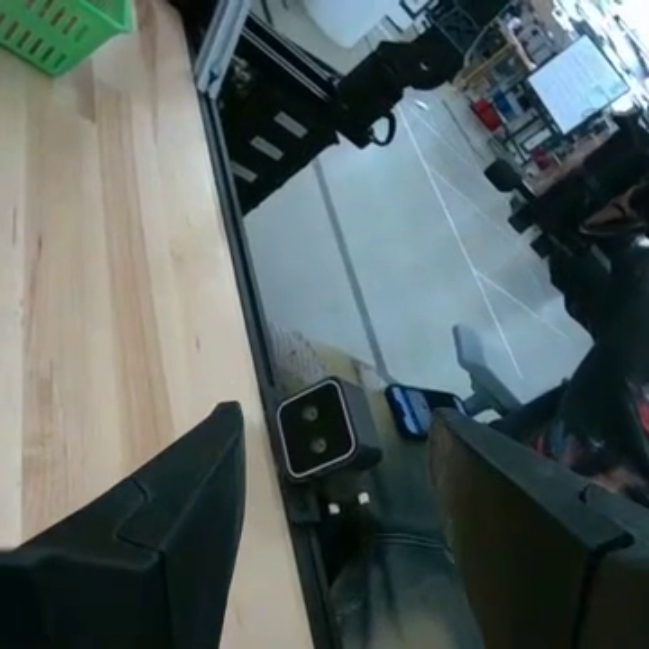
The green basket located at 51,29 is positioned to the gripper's left.
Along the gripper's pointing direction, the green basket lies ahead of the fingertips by 27.0 cm.
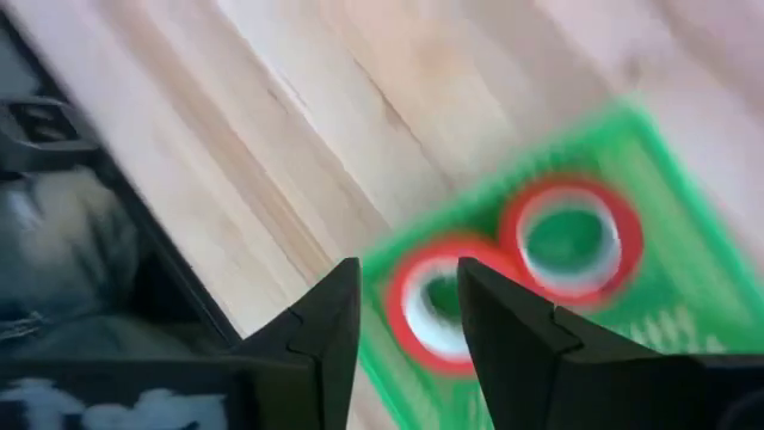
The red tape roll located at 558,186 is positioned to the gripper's right.
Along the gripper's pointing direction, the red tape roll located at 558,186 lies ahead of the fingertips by 8.1 cm.
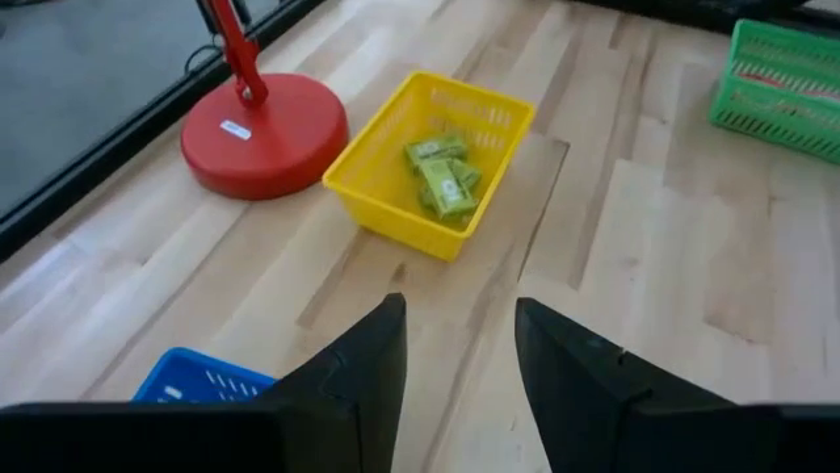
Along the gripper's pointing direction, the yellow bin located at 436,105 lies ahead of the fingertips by 32.0 cm.
